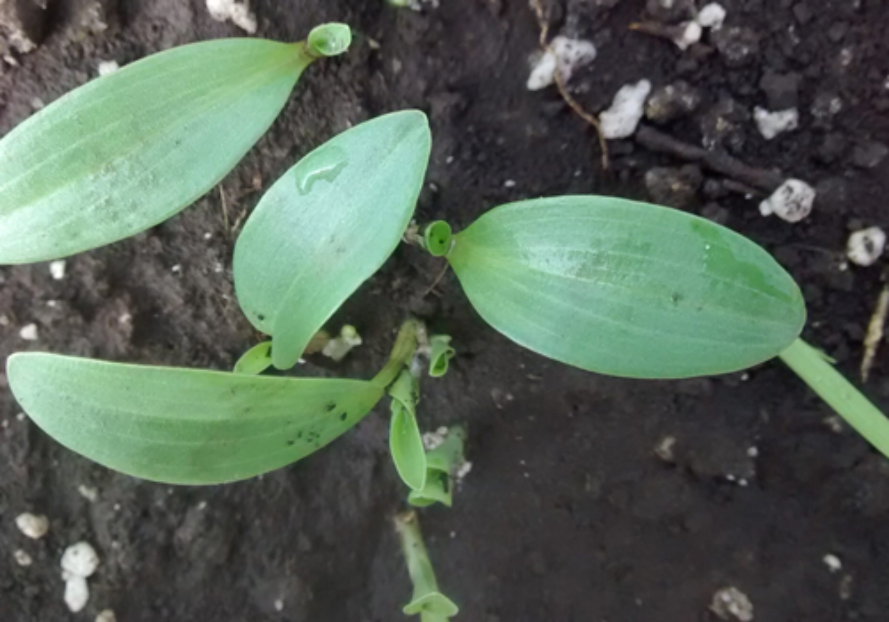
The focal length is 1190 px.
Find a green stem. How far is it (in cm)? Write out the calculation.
Position in the image: (399, 354)
Edge pixels: (381, 386), (416, 320)
Size in the image = √((416 - 381)² + (386 - 320)²) = 75 px
Actual size ≈ 1.0 cm
Depth = focal length × actual size / size in the image = 1190 × 1.0 / 75 = 15.9 cm
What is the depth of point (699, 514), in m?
0.175
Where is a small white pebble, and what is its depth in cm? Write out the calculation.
Position in the image: (562, 61)
Edge pixels: (527, 84), (591, 41)
Size in the image = √((591 - 527)² + (84 - 41)²) = 77 px
Actual size ≈ 1.0 cm
Depth = focal length × actual size / size in the image = 1190 × 1.0 / 77 = 15.5 cm
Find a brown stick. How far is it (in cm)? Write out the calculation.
Position in the image: (710, 159)
Edge pixels: (635, 134), (779, 185)
Size in the image = √((779 - 635)² + (185 - 134)²) = 153 px
Actual size ≈ 2.0 cm
Depth = focal length × actual size / size in the image = 1190 × 2.0 / 153 = 15.6 cm
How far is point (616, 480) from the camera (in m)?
0.176
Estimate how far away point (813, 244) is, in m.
0.161
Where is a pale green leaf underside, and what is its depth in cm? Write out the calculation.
Position in the image: (185, 414)
Edge pixels: (18, 400), (352, 425)
Size in the image = √((352 - 18)² + (425 - 400)²) = 335 px
Actual size ≈ 3.8 cm
Depth = focal length × actual size / size in the image = 1190 × 3.8 / 335 = 13.5 cm
